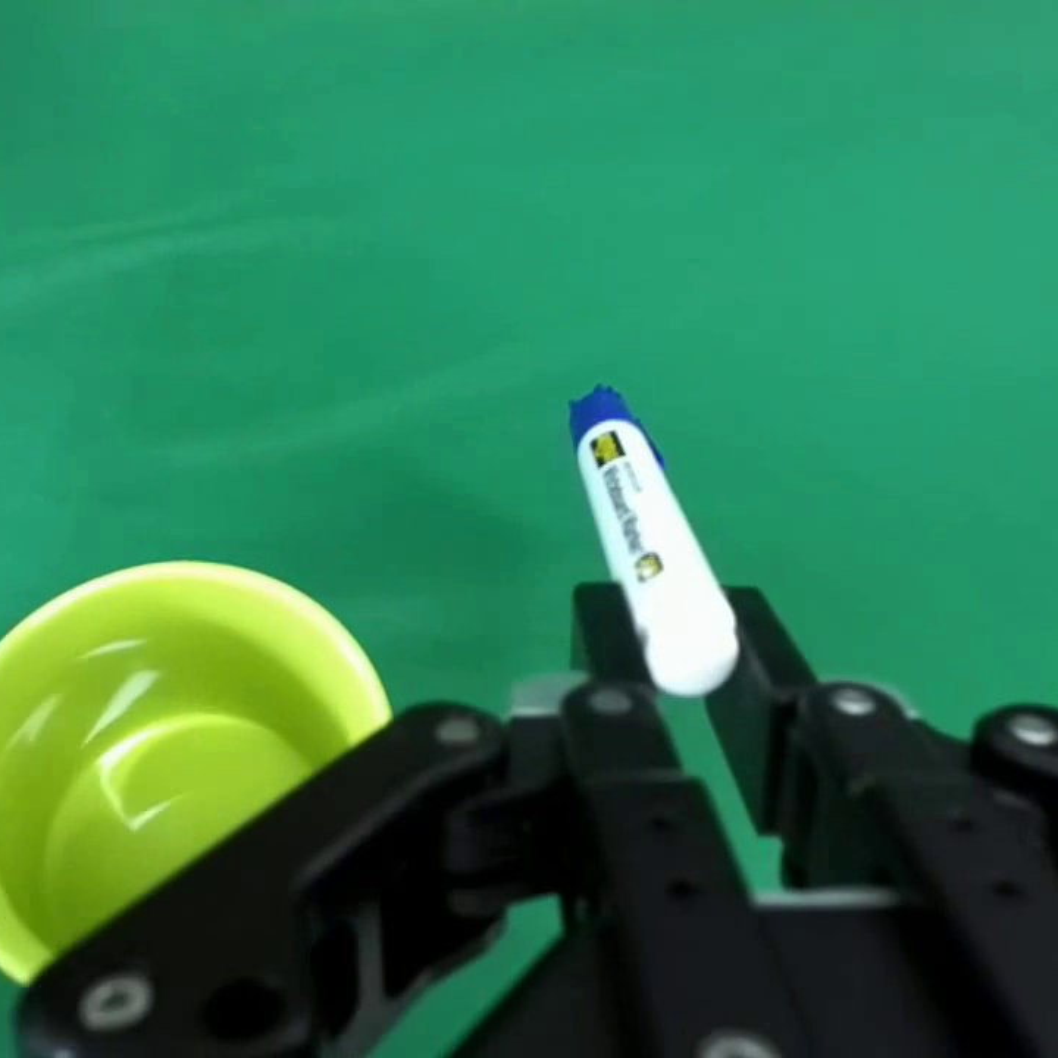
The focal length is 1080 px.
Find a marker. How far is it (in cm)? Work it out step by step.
Location: (656, 560)
Edges: (606, 557), (687, 526)
Apparent size = sqrt((687 - 606)^2 + (557 - 526)^2) = 87 px
True size ≈ 1.4 cm
Distance = focal length * true size / apparent size = 1080 * 1.4 / 87 = 17.4 cm
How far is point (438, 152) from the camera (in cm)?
42.4
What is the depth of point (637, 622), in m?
0.16
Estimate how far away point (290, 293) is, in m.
0.38
